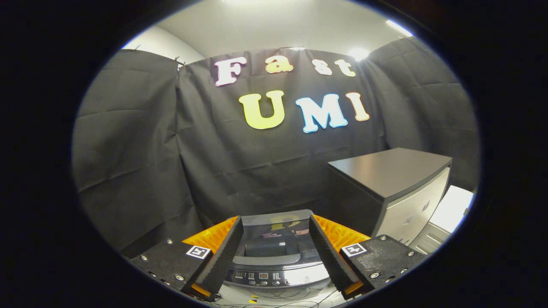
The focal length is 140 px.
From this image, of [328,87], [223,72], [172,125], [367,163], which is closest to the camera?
[367,163]

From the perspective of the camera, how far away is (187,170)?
726 millimetres

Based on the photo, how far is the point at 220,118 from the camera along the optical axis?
0.82 meters

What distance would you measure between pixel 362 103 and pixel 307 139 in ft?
2.19

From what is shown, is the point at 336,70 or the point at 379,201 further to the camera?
the point at 336,70

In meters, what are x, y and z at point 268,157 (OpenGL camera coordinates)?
(-0.056, 0.017, -0.925)

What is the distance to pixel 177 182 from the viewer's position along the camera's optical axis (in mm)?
646

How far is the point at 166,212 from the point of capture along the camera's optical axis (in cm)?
50.1

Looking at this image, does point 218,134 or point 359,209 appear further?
point 218,134

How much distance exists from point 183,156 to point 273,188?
0.63 meters

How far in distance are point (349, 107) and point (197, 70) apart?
1.24m

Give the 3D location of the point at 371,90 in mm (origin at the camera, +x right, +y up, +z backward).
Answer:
(898, 760, -937)

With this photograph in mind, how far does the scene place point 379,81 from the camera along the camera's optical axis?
816 mm

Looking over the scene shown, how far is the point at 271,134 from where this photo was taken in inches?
36.56

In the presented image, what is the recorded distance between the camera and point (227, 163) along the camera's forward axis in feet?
2.81

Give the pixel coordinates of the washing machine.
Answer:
(274,252)

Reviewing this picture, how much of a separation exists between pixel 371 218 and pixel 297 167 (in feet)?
2.34

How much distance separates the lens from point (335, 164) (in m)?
0.46
